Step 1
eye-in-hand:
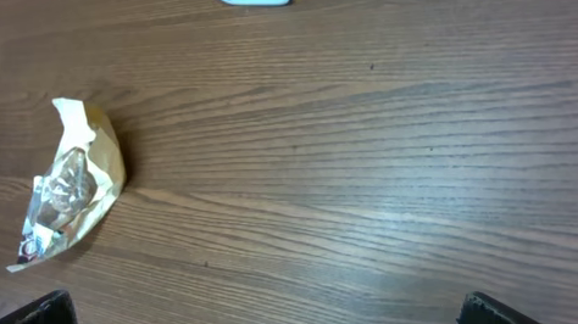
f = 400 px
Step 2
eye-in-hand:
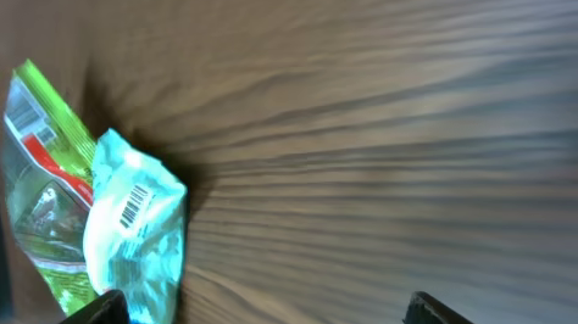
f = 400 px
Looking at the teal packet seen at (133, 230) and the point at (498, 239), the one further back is the teal packet seen at (133, 230).
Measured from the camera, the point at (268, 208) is 0.213 m away.
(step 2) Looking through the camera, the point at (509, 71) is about 0.142 m away.
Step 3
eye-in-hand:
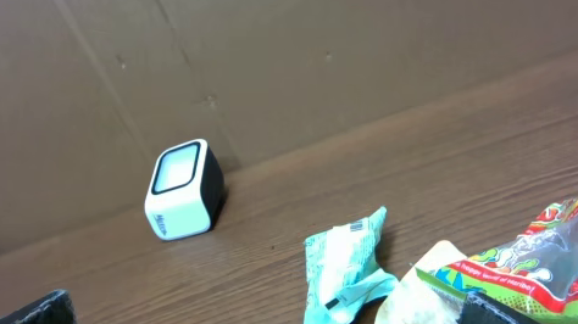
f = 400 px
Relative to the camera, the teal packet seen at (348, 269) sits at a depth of 0.304 m.
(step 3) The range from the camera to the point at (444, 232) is 0.360 m.
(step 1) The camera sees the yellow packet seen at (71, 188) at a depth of 0.417 m.
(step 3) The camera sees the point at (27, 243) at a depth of 0.764 m.
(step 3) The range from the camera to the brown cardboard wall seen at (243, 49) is 0.591 m.
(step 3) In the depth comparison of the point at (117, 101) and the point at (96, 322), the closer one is the point at (96, 322).
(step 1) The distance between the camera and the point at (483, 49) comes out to 0.360 m.
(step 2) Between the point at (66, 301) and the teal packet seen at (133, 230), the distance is 0.145 m.
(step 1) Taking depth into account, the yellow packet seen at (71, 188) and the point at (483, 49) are 0.433 m apart.
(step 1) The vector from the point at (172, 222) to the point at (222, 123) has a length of 0.122 m.
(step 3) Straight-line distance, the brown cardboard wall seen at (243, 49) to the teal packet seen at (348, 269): 0.398 m.
